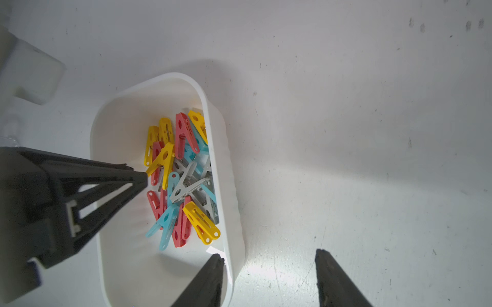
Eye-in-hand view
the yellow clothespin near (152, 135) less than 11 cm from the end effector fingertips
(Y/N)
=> N
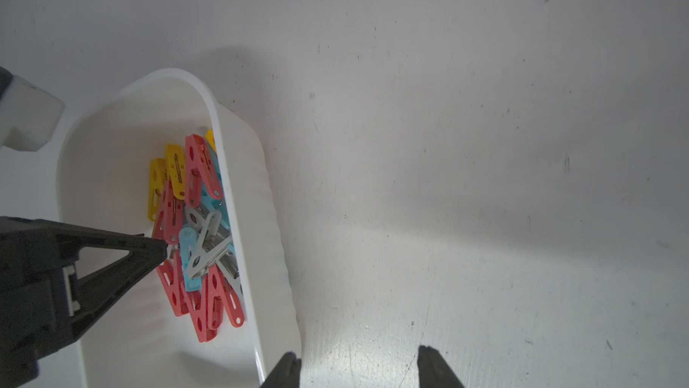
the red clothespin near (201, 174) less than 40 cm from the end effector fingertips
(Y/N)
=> Y
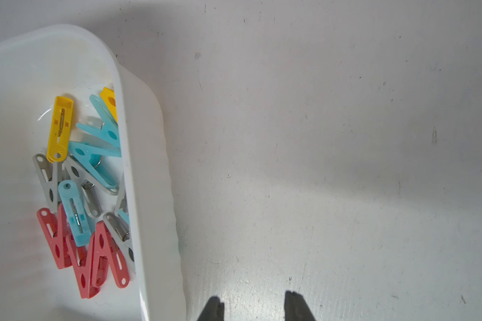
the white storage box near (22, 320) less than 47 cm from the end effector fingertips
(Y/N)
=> Y
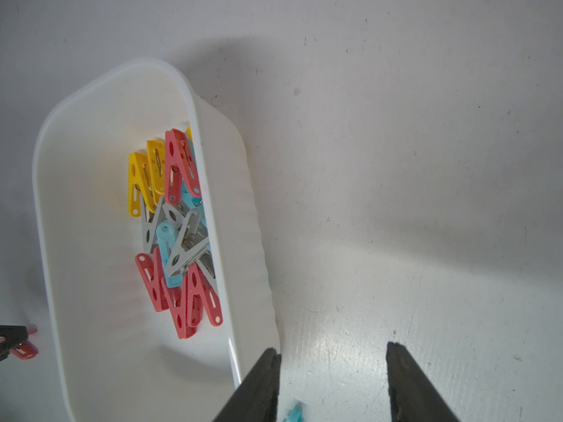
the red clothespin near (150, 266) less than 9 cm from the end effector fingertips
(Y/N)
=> N
